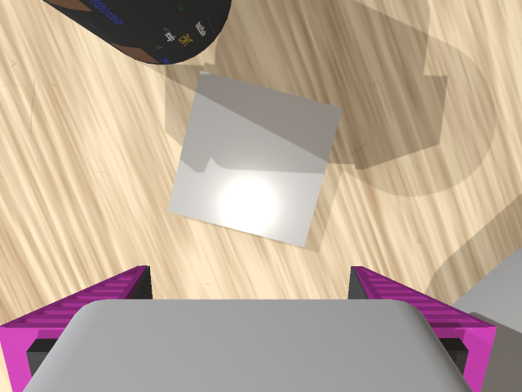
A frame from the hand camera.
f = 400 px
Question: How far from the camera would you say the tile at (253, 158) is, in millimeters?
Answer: 211 mm.

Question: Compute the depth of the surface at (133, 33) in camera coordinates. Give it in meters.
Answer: 0.155 m.

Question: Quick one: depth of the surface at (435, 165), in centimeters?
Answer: 21.6 cm.

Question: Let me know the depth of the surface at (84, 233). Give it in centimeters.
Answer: 22.6 cm.

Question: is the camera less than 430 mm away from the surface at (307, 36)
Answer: Yes.

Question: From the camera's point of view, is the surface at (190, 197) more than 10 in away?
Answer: No.

